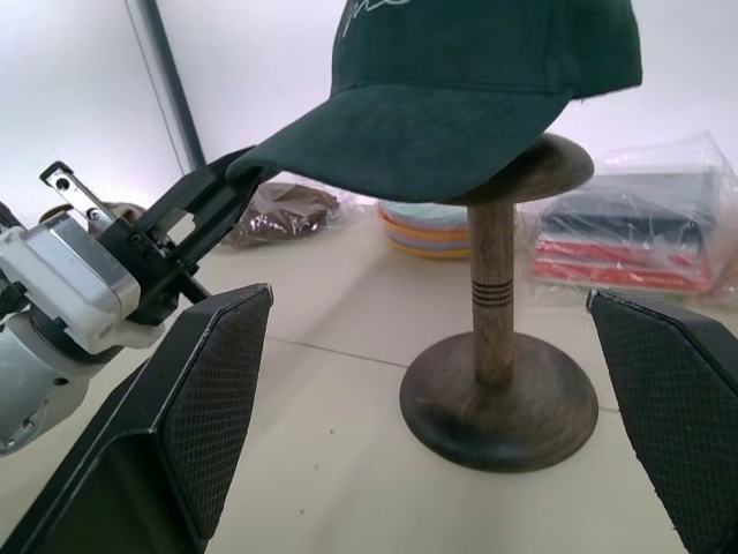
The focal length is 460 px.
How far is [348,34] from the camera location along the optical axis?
261 mm

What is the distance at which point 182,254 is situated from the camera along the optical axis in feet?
0.794

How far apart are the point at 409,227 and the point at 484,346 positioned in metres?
0.256

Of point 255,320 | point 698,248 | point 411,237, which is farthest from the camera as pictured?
point 411,237

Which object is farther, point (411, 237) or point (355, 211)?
point (355, 211)

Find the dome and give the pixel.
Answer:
(543, 169)

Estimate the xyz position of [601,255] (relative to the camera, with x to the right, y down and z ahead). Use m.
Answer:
(0.252, -0.022, 0.478)

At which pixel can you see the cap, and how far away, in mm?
(460, 92), 230 mm

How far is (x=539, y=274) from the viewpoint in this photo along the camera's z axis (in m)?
0.496

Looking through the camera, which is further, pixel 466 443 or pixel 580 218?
pixel 580 218

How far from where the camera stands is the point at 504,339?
1.127 feet

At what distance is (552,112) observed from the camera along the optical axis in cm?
20.9

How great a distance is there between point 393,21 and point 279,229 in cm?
48.2

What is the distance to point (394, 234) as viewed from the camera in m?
0.596

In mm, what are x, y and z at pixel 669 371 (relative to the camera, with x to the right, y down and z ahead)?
(51, 16, 75)

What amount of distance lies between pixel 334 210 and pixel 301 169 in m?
0.532

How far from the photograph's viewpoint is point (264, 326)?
99 mm

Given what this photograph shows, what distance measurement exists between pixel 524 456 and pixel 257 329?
0.289 meters

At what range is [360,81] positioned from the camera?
257mm
